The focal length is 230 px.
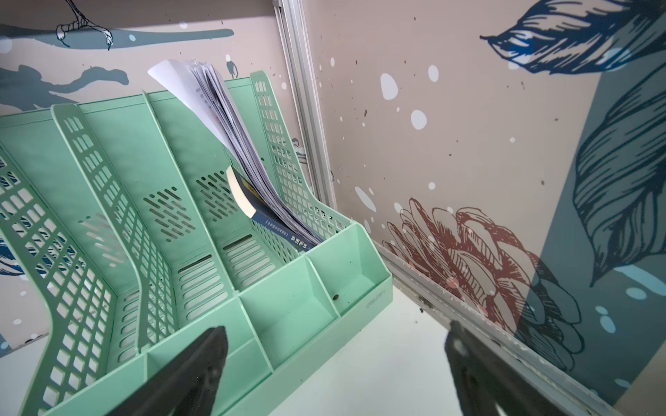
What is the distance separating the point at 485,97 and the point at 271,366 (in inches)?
12.56

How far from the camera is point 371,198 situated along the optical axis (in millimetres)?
441

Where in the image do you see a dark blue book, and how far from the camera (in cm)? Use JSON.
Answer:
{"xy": [274, 219], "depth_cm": 24.7}

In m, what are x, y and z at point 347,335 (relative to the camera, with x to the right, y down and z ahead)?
(0.017, 0.139, 0.268)

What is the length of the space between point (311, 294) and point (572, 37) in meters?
0.321

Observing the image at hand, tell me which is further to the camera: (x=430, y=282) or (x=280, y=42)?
(x=280, y=42)

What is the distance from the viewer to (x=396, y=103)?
321 mm

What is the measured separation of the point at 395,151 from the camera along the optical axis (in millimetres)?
352

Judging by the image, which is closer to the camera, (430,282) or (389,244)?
(430,282)

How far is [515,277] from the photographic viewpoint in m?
0.266

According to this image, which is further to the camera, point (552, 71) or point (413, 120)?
point (413, 120)

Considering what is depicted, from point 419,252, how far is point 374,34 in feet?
1.012

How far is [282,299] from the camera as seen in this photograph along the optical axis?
27.1 centimetres

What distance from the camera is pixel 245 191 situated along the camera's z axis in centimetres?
26.2

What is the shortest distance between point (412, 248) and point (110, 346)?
45.3cm

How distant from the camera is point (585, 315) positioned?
0.220m

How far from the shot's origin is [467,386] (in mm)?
82

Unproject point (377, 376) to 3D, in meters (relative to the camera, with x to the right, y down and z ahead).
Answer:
(0.046, 0.163, 0.240)
